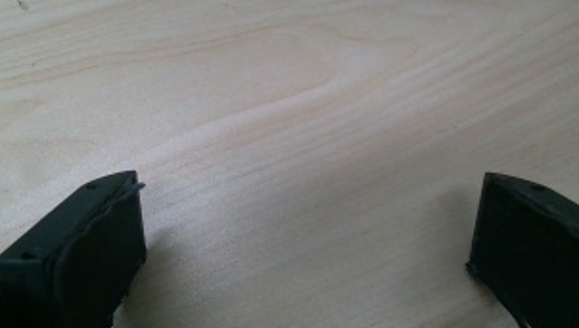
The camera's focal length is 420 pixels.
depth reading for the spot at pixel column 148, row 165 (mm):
114
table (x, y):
column 271, row 70
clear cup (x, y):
no clear cup in view
